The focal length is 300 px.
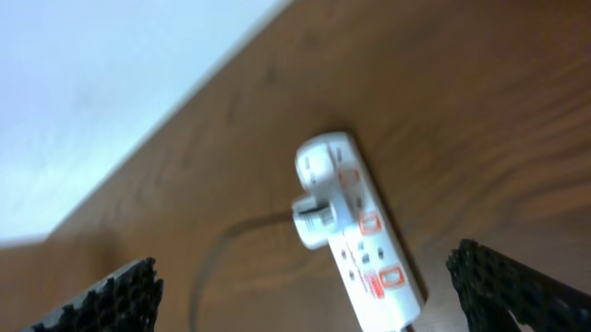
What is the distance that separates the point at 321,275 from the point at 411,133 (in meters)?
0.196

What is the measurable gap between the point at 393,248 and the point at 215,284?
314 mm

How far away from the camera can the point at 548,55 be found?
23.9cm

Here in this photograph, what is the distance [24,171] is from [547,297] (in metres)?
0.791

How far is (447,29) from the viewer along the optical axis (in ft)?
0.931

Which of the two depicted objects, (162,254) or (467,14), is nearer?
(467,14)

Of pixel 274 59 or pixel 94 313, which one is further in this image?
pixel 274 59

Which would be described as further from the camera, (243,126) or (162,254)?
(162,254)

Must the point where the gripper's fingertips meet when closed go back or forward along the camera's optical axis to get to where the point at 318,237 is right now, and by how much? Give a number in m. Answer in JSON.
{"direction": "forward", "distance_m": 0.208}

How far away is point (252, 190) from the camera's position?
436mm

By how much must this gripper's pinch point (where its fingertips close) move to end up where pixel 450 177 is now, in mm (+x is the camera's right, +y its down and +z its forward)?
(149, -23, 187)

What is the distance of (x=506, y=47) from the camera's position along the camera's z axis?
256mm

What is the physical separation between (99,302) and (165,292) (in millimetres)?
580

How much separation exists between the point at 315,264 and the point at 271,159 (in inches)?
5.88

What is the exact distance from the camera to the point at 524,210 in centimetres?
24.7

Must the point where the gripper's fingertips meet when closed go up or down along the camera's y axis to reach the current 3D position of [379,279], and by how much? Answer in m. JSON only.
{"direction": "down", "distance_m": 0.078}

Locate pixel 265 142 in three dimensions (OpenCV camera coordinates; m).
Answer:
(-0.038, -0.031, 0.422)

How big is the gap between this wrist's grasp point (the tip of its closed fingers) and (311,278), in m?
0.299

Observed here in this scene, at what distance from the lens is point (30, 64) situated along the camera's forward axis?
368 millimetres

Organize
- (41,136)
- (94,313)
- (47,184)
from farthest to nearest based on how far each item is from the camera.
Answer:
(47,184), (41,136), (94,313)

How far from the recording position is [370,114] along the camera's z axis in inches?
12.98

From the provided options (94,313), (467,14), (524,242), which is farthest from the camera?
(467,14)

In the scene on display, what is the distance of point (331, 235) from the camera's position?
11.59 inches

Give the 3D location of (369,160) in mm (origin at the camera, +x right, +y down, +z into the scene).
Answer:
(85, -5, 330)

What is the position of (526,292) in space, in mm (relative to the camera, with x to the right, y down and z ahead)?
(50, 27, 63)

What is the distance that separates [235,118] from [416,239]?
302 millimetres

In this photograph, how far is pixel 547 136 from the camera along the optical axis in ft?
0.786
